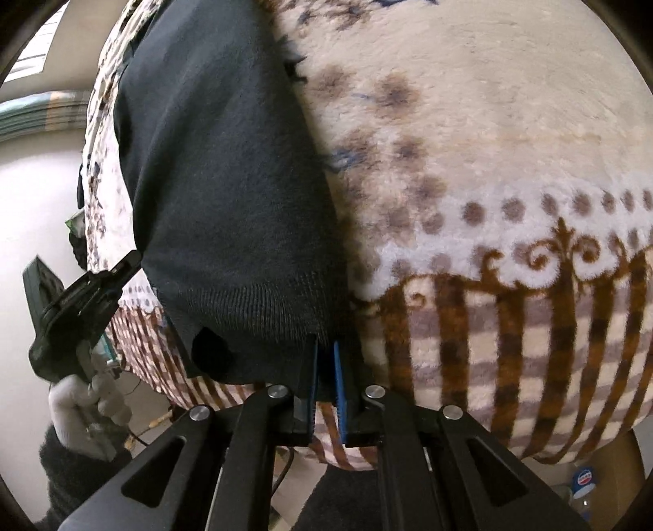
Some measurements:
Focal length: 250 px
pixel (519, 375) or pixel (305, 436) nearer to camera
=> Pixel (305, 436), it seems.
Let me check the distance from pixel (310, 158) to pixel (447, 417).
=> I get 135 mm.
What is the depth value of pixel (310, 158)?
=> Close to 129 mm.
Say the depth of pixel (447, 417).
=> It's roughly 62 mm from the lens.
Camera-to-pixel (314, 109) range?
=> Looks like 127 mm.
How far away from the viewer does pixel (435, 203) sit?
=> I'd estimate 110 mm.
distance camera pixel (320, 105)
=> Somewhere near 125 mm.
